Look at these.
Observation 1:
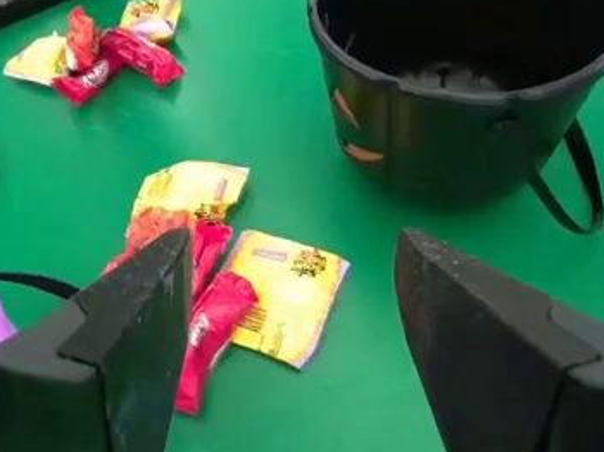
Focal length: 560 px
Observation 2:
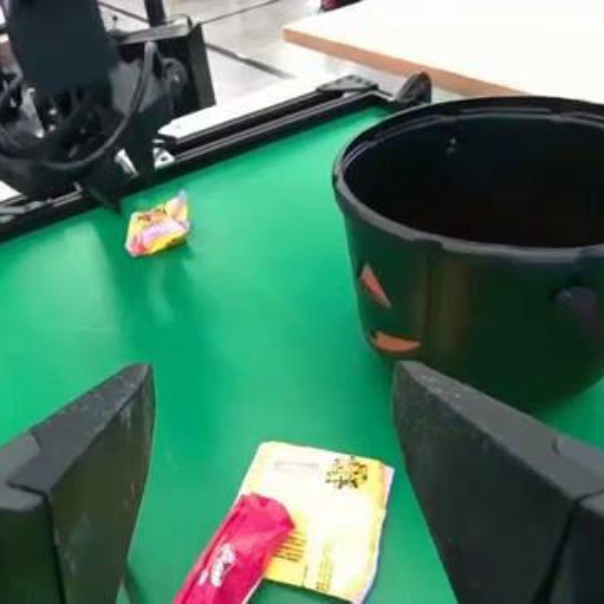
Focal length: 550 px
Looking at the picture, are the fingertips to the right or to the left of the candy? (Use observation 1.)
Right

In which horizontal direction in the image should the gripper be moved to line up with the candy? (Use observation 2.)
Left

